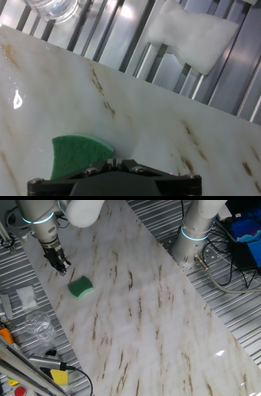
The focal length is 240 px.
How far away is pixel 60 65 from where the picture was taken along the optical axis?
0.342m

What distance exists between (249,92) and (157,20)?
0.153m

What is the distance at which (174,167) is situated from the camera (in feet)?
1.083

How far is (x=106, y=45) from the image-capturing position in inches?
13.46

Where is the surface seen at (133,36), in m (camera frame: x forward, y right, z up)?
(0.341, 0.004, 0.085)

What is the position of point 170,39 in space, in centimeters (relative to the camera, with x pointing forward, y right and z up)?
(31.5, 5.1, 7.5)

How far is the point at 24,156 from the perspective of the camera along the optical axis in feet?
1.115

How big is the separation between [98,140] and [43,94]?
10.3 cm

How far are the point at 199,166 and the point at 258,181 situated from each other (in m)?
0.075

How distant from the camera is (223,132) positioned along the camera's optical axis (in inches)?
12.94

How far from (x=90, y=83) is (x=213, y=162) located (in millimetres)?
194

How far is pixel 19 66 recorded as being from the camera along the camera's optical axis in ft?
1.128

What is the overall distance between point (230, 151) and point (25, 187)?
11.11 inches

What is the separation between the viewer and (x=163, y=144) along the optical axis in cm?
33.2

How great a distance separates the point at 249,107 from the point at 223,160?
0.251 feet

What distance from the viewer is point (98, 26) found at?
0.343 metres

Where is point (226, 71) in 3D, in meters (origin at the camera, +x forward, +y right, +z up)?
(0.334, 0.128, 0.035)

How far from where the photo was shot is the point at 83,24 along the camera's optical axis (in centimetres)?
34.4
